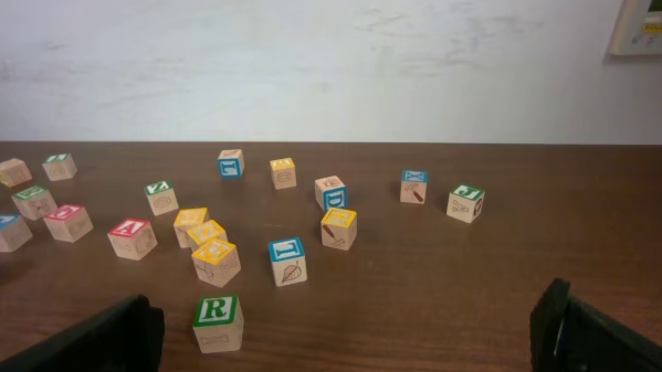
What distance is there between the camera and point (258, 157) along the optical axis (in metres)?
0.59

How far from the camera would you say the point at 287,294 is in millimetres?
328

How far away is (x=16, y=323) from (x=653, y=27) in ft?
2.71

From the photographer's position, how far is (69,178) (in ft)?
1.80

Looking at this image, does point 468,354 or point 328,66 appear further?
point 328,66

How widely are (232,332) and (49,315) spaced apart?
18.1 centimetres

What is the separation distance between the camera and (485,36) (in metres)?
0.54

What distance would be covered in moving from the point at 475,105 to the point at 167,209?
0.50m

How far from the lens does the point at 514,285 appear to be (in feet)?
1.08

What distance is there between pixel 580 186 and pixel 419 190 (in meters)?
0.23

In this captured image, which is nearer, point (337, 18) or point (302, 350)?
point (302, 350)

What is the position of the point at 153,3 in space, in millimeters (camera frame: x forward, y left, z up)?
(558, 281, 288)

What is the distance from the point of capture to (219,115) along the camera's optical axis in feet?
2.10

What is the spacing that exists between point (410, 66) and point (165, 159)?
17.06 inches

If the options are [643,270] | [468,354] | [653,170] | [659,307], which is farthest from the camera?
[653,170]

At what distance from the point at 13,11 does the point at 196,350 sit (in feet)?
2.17

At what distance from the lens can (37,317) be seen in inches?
12.27

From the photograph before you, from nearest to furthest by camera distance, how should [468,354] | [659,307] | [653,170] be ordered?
1. [468,354]
2. [659,307]
3. [653,170]

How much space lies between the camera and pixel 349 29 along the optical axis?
1.810ft

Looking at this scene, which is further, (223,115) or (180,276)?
(223,115)

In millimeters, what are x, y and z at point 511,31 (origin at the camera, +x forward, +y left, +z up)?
(532, -268, 231)

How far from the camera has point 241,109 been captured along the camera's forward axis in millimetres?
630

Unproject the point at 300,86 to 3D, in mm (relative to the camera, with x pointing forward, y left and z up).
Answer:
(602, 52, 167)
